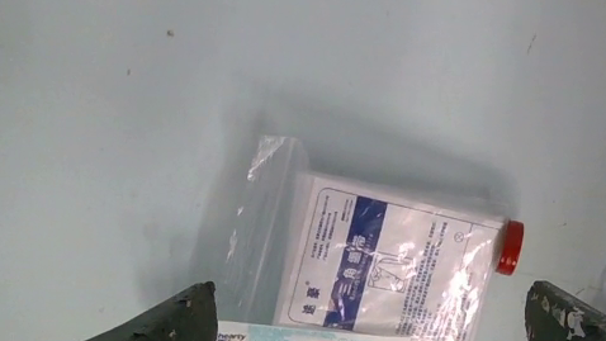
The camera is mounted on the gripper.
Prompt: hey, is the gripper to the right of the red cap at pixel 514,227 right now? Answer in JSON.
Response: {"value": false}

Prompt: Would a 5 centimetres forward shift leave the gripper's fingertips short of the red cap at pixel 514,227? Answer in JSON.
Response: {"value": true}

